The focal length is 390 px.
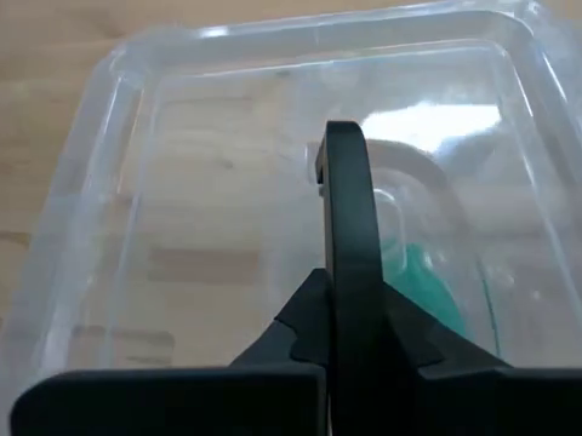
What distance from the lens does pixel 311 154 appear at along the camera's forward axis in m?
0.35

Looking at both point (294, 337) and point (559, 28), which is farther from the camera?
point (559, 28)

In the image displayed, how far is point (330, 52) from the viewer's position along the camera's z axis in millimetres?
365

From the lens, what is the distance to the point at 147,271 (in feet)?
1.21

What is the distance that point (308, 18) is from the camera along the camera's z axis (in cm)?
37.8

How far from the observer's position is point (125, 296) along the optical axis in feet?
1.21

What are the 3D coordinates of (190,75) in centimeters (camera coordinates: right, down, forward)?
(-10.1, -14.5, 40.2)

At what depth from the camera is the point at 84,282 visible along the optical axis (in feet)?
1.26

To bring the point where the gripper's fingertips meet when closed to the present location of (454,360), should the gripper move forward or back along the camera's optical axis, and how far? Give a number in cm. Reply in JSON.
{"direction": "back", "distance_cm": 4.9}

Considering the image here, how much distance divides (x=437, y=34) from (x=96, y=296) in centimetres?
39.5

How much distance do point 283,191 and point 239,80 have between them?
12.5cm

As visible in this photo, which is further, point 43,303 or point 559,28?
point 43,303

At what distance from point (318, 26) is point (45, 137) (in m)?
0.32

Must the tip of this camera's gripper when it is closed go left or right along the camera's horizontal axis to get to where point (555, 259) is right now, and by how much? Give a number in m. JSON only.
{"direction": "right", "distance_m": 0.181}

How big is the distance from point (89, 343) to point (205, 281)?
129 millimetres

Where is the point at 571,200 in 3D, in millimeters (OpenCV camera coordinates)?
(213, -13, 286)

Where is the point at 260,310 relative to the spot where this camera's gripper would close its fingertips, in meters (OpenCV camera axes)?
(-0.041, 0.060, 0.225)

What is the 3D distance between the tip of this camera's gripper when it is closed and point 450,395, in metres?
0.06

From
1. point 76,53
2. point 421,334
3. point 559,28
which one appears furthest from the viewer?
point 76,53

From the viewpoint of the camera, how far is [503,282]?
0.29 meters

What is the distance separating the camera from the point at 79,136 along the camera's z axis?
1.390ft

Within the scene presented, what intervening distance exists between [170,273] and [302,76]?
0.22 meters

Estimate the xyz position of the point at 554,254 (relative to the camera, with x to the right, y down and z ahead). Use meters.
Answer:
(0.196, 0.027, 0.282)

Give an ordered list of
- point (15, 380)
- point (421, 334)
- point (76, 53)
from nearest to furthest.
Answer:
point (421, 334) < point (15, 380) < point (76, 53)

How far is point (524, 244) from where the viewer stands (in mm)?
289

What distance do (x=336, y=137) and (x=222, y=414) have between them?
0.239 feet

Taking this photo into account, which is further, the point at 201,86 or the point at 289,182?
the point at 201,86
